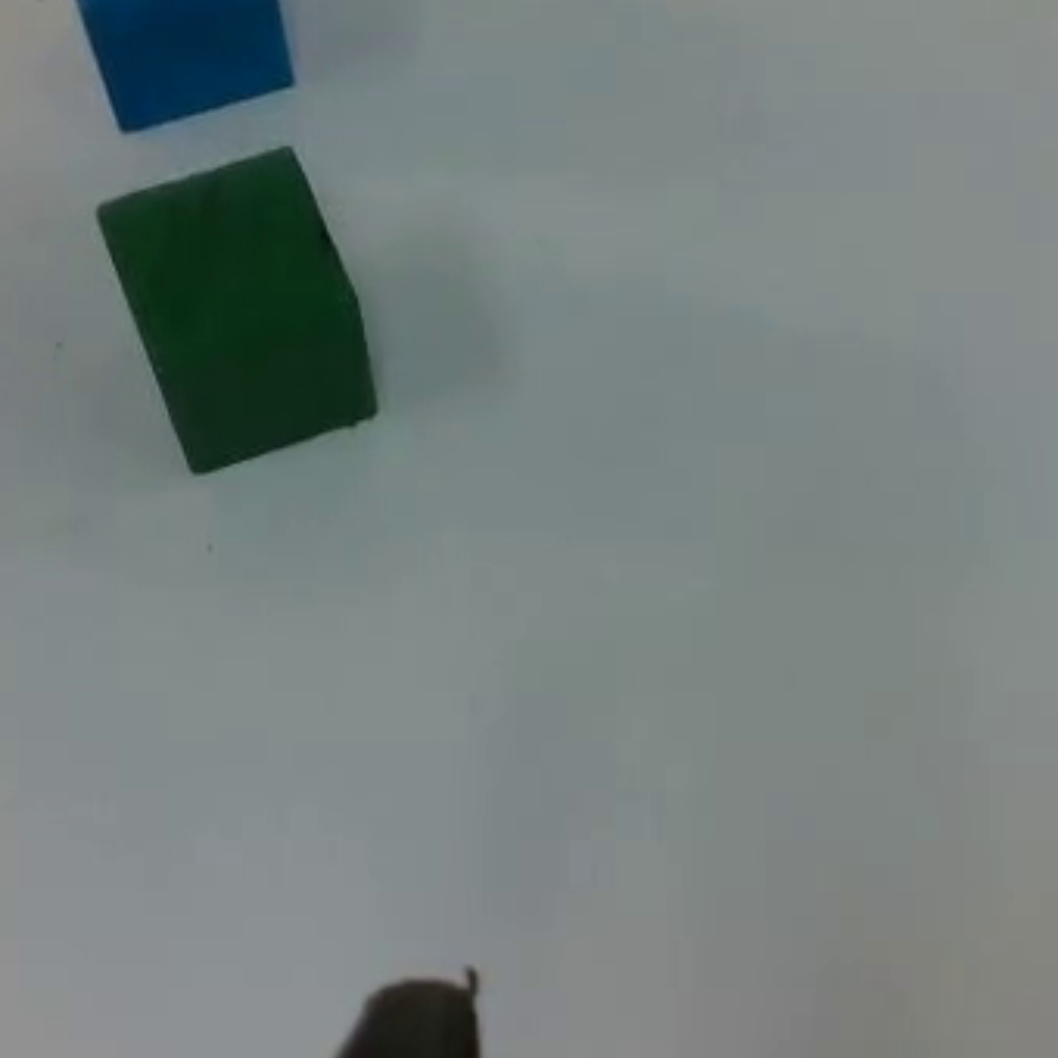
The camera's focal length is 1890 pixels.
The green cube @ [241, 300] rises 50 mm from the tabletop.
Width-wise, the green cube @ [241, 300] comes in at 47 mm.
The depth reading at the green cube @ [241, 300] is 429 mm.
